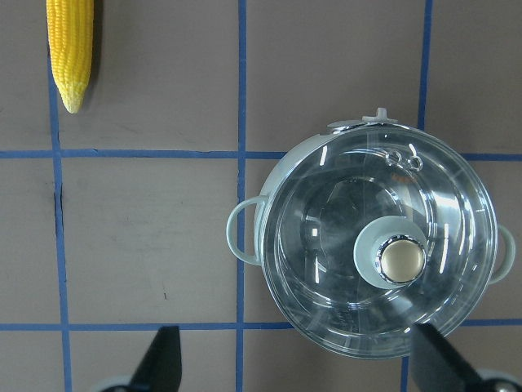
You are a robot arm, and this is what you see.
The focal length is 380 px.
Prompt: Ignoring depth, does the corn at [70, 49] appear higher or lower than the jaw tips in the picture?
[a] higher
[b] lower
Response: a

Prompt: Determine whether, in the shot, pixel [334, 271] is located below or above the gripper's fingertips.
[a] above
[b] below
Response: a

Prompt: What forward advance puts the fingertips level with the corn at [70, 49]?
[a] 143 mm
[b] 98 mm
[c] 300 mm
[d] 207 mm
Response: c

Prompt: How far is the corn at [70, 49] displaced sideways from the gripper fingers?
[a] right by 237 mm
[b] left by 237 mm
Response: b

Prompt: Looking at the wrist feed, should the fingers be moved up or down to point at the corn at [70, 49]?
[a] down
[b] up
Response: b

